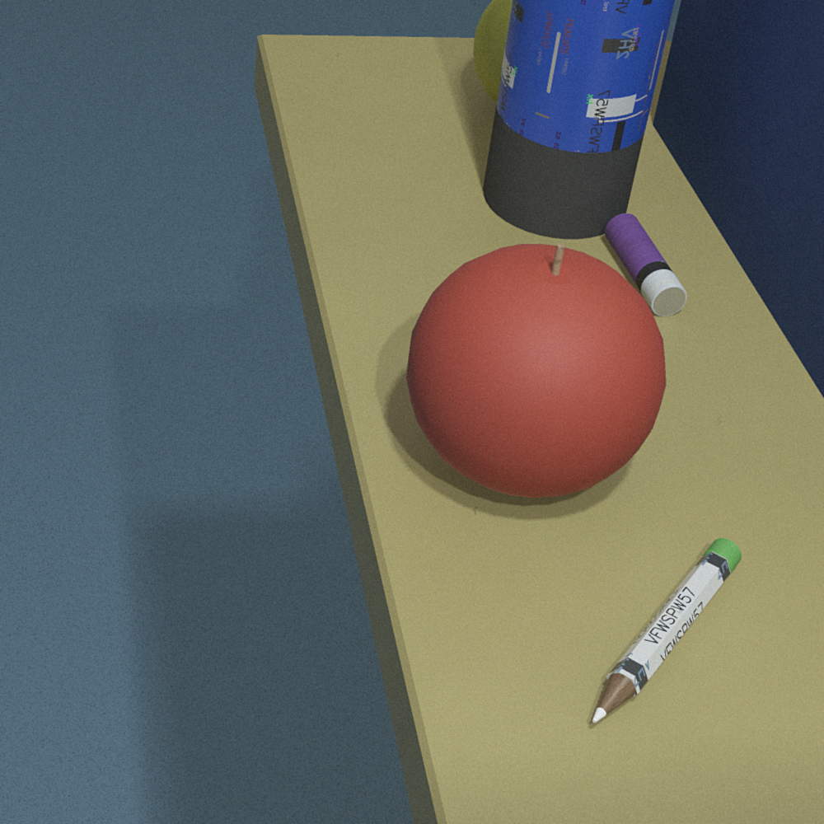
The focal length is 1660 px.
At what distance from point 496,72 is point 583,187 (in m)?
0.086

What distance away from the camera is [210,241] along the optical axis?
7.074ft

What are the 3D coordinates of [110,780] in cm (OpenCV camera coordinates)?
(-27.1, 33.1, 148.6)

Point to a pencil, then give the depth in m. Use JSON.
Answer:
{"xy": [668, 625], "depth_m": 0.489}

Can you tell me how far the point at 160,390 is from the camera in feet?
6.271

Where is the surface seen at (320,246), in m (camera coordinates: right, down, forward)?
(-0.035, -0.064, 0.638)

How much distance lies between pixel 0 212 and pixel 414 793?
5.930 feet

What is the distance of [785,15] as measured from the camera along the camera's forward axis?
0.611m

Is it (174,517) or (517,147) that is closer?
(517,147)

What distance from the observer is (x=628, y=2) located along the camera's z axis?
1.959 ft

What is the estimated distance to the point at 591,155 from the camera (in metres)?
0.637

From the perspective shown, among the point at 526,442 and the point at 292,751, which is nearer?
the point at 526,442

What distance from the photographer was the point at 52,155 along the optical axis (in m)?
2.273

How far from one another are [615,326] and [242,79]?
6.808 ft

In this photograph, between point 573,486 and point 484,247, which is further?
point 484,247

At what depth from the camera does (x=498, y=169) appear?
659 millimetres

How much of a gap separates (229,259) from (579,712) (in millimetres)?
1703

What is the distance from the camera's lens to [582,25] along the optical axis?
60.2 centimetres
